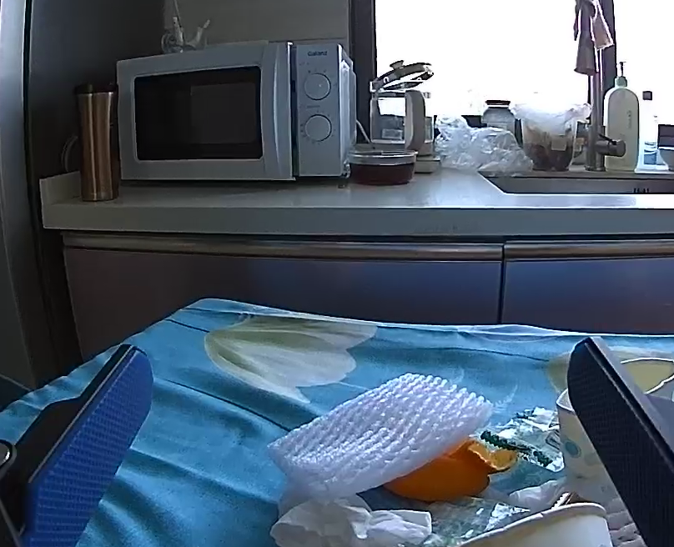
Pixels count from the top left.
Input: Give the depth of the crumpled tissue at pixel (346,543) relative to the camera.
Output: 21.1 cm
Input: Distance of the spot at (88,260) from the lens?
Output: 78.6 cm
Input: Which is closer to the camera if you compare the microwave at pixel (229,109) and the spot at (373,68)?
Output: The microwave at pixel (229,109)
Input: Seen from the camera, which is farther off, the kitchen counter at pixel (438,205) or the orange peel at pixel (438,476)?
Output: The kitchen counter
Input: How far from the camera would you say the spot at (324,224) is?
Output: 71.7 cm
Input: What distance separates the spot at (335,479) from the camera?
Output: 23.4 cm
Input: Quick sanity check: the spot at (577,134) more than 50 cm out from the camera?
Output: Yes
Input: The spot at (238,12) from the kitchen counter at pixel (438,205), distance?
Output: 82.3 cm
